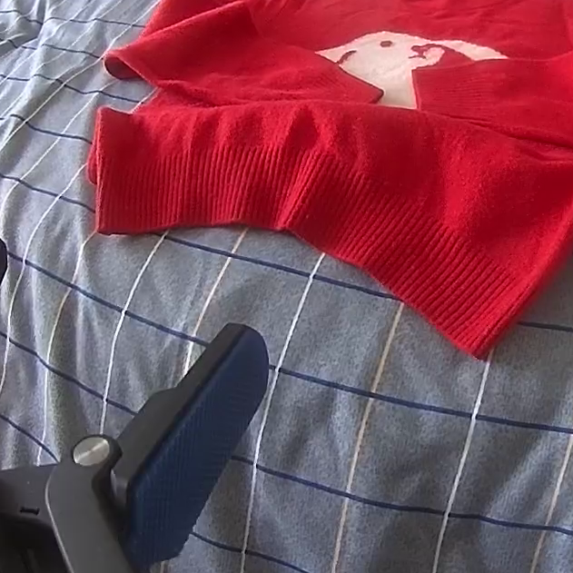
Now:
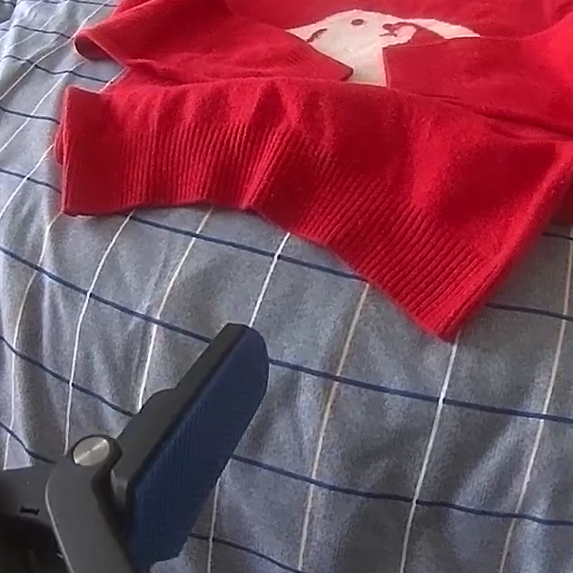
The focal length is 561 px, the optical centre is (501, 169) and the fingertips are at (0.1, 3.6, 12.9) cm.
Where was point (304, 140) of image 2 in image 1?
[338, 163]
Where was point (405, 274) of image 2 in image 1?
[438, 294]
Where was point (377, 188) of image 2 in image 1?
[409, 210]
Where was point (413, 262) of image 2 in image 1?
[446, 283]
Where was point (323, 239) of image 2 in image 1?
[358, 259]
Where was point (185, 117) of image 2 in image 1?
[219, 139]
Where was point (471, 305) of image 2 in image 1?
[503, 324]
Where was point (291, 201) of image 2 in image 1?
[325, 222]
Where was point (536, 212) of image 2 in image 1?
[566, 233]
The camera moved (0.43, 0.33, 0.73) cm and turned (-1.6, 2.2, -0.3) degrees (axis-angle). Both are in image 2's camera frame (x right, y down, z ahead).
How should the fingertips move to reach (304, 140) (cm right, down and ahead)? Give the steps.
Match in image 1: (338, 163)
Lens distortion: too large to triangulate
Depth ~ 28.5 cm
Right of the camera ~ -10.5 cm
Down from the camera ~ -1.5 cm
Offset = (right, down, depth) - fingertips = (-10.5, -1.5, 28.5) - (0.1, 3.6, 12.9) = (-10.6, -5.1, 15.6) cm
Is that point where the fingertips would close? no
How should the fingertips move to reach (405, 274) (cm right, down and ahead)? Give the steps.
Match in image 1: (438, 294)
Lens distortion: small
Without the rotation = (438, 294) rotated by (1.6, -2.2, 0.3) degrees = (416, 278)
Shift in x = 416 - 405 = 11 px
Pixels from centre = 416 - 501 = -85 px
Depth = (focal length * move right - pixels from centre * move ahead) / shift = (561 * 0.43 - (-85) * 0.73) / 11 = (241.23 - (-62.05)) / 11 = 303.28 / 11 = 27.6 cm
Right of the camera ~ -4.8 cm
Down from the camera ~ 5.3 cm
Offset = (right, down, depth) - fingertips = (-4.8, 5.3, 27.6) - (0.1, 3.6, 12.9) = (-4.9, 1.7, 14.7) cm
Is that point where the fingertips would close? no
